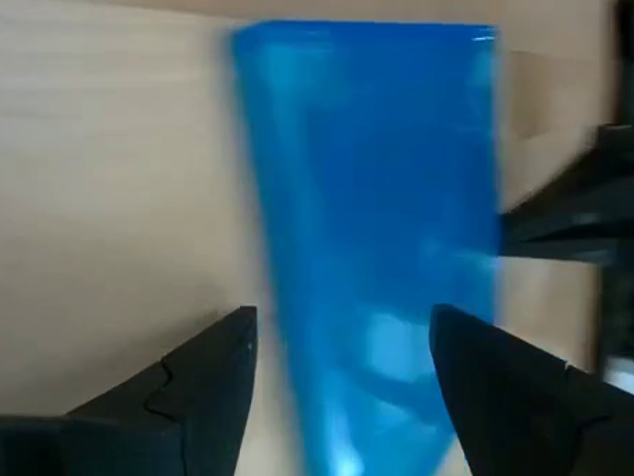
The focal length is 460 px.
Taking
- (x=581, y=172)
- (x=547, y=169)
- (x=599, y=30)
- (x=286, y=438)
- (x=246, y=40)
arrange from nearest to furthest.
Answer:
(x=246, y=40) → (x=286, y=438) → (x=581, y=172) → (x=547, y=169) → (x=599, y=30)

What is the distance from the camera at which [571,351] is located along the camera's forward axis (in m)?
0.37

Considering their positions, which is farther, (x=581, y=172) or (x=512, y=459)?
(x=581, y=172)

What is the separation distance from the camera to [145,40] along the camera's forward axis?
8.0 centimetres

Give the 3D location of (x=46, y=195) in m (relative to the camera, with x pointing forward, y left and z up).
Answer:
(0.070, 0.043, 0.007)

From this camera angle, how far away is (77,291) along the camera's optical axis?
7.5cm

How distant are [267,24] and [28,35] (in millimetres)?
52

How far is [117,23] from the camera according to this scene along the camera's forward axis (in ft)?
0.25

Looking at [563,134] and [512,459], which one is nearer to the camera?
[512,459]

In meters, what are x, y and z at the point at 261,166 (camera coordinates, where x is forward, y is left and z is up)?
(0.106, 0.013, 0.017)

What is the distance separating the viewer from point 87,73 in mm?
73

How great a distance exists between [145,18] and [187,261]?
0.150 feet

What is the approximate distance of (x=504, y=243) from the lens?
0.758ft

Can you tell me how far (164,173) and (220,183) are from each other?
0.044 ft

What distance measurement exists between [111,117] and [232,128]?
0.03 meters

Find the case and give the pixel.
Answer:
(371, 200)

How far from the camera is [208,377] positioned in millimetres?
68

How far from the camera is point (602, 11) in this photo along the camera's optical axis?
0.34m
